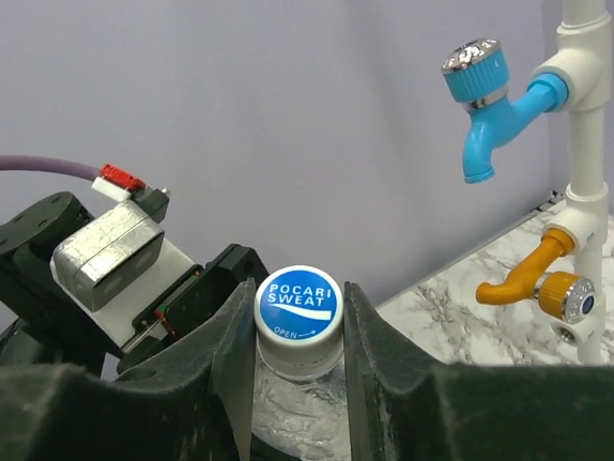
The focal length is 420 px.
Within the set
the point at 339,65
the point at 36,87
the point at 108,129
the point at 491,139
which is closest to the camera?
the point at 491,139

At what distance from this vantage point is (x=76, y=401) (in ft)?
0.111

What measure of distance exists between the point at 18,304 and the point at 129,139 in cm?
32.2

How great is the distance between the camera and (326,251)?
2.369 ft

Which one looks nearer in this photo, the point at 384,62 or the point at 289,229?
the point at 384,62

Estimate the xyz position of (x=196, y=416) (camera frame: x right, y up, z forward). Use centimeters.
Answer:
(-1.2, -2.1, 4.6)

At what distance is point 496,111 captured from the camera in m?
0.270

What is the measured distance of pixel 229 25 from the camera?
1.688ft

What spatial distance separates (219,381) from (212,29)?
0.525m

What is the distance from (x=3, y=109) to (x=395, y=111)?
1.657ft

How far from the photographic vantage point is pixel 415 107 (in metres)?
0.654

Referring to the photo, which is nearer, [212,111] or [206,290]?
[206,290]

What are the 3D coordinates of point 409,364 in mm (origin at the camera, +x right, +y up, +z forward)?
(19, -24, 75)

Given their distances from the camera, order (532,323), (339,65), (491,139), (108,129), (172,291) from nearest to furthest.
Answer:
(172,291) → (491,139) → (108,129) → (339,65) → (532,323)

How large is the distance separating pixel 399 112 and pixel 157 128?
35.5cm

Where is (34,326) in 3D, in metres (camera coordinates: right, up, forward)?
(-0.175, -0.062, 0.272)

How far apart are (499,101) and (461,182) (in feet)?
1.693

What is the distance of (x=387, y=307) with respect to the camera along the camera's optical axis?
77.7cm

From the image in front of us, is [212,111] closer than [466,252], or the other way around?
[212,111]

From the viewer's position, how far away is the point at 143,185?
21.5cm

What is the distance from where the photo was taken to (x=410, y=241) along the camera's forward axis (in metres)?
0.780

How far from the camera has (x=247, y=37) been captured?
52.8cm

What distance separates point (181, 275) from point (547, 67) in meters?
0.287
